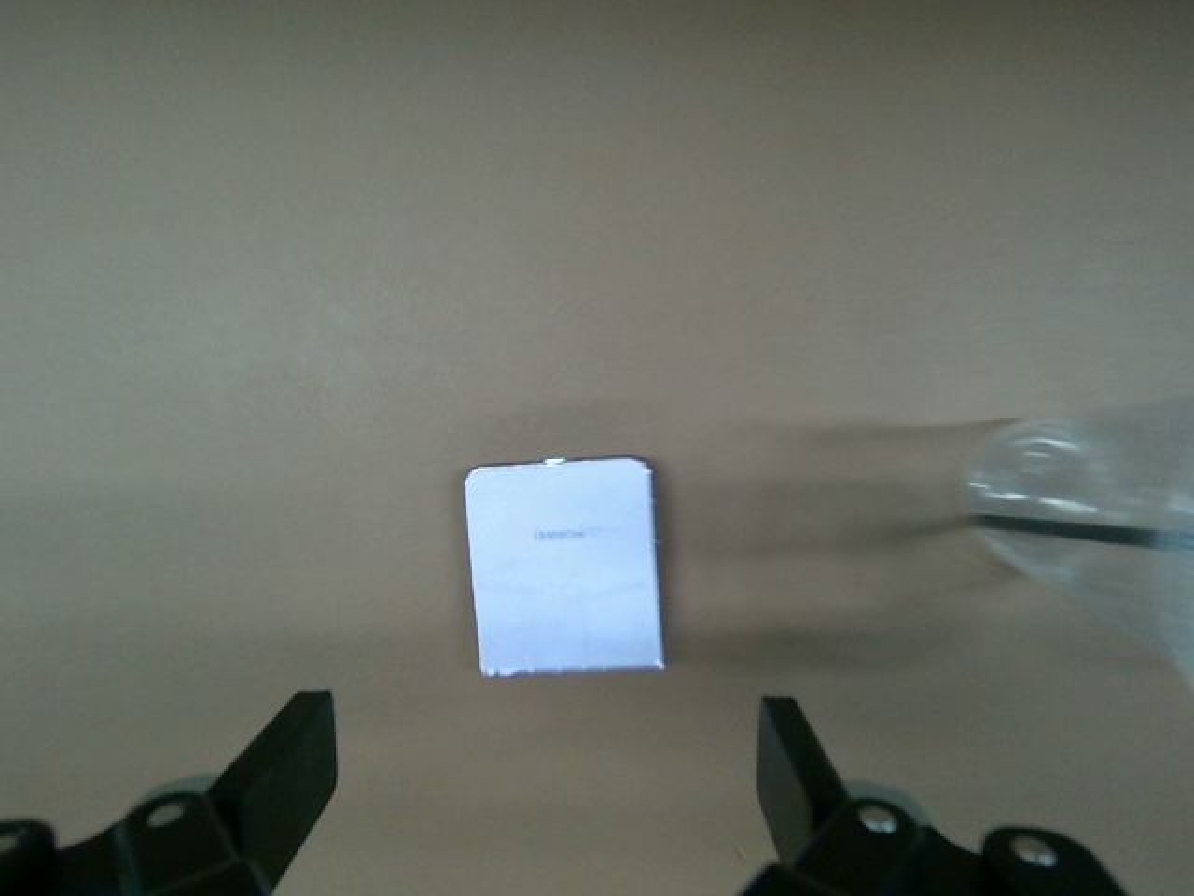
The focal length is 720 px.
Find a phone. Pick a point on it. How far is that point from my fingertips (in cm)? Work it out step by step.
Where the fingertips would meet: at (554, 713), depth ~ 16.4 cm
Phone: at (564, 566), depth ~ 29.7 cm
Ahead = object depth - fingertip depth = 29.7 - 16.4 = 13.3 cm
Right of the fingertips ~ -0.5 cm
Down from the fingertips ~ -1.2 cm
Straight-line distance = sqrt(ahead**2 + right**2 + down**2) = sqrt(13.3**2 + (-0.5)**2 + (-1.2)**2) = 13.4 cm
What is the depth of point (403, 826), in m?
0.313
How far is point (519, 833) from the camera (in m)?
0.311
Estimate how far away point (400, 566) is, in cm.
30.6
